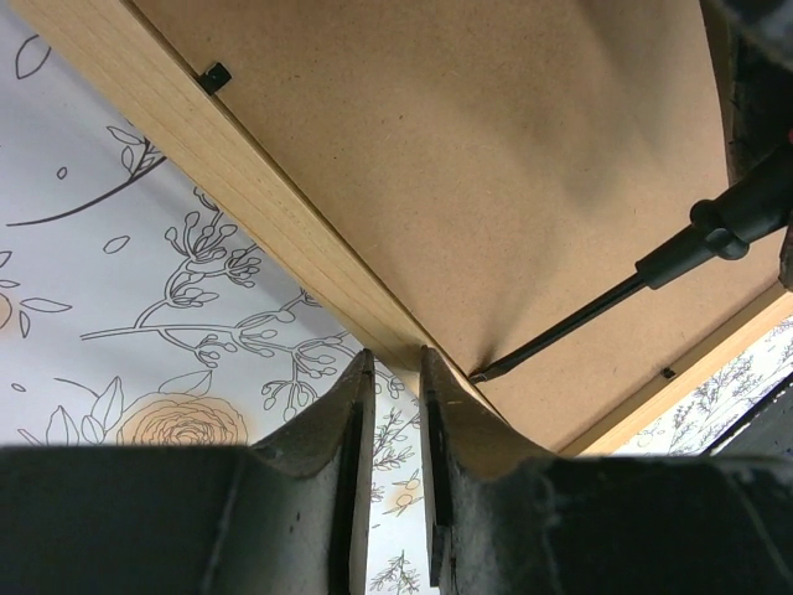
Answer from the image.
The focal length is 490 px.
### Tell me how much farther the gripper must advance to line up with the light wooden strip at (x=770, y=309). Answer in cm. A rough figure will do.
4

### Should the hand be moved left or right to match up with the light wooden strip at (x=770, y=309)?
right

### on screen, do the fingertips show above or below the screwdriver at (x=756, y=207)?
below

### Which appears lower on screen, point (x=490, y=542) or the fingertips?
point (x=490, y=542)

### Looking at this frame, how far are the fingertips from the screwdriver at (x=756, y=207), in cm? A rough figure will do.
10

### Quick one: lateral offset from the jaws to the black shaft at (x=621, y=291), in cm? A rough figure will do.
6 right

